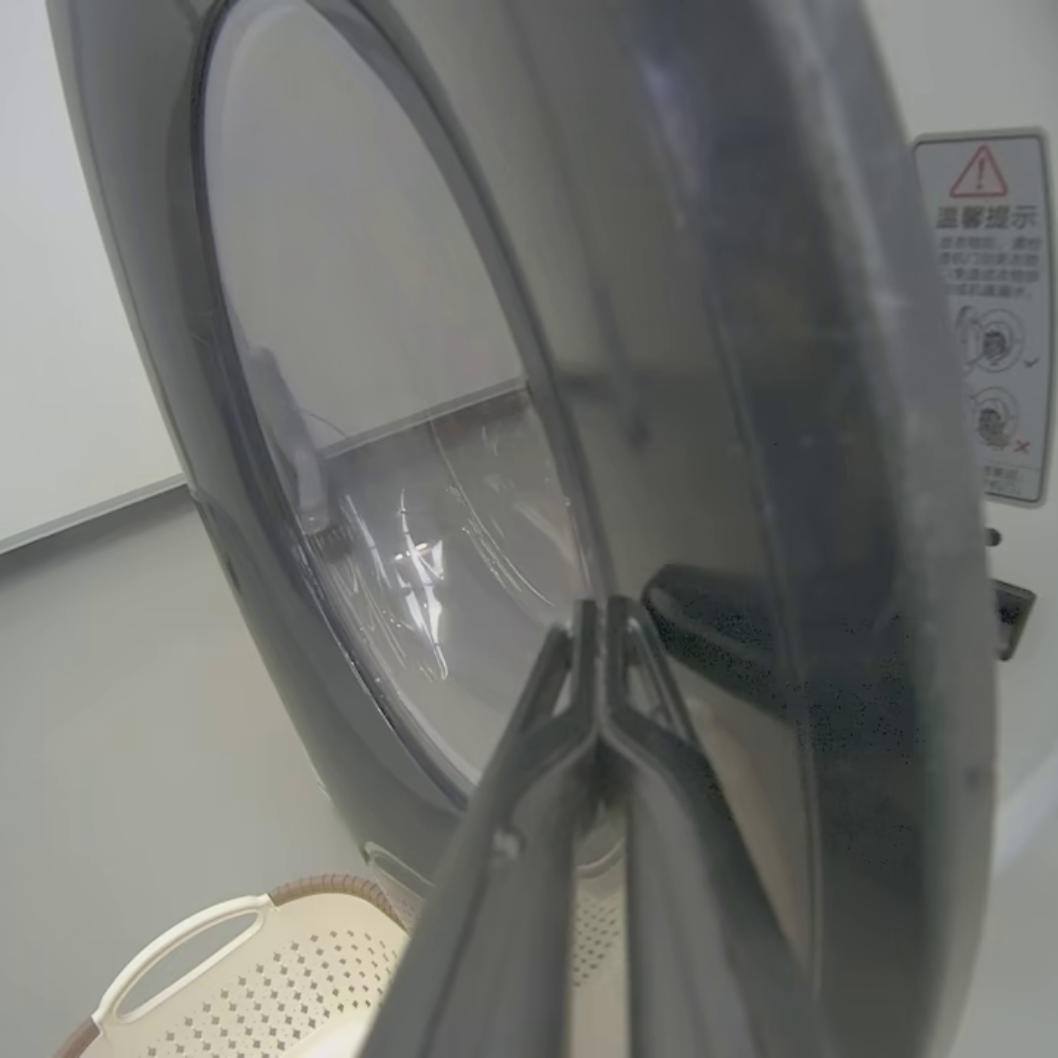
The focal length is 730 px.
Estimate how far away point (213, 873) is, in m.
0.63
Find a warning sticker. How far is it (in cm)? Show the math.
Position in the image: (983, 171)
Endpoints: (978, 135), (1011, 498)
Apparent span = √((1011 − 978)² + (498 − 135)²) = 364 px
Actual span ≈ 7.9 cm
Distance from the camera = focal length × actual span / apparent span = 730 × 7.9 / 364 = 15.8 cm
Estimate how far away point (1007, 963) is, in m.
0.20
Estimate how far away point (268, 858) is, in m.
0.65
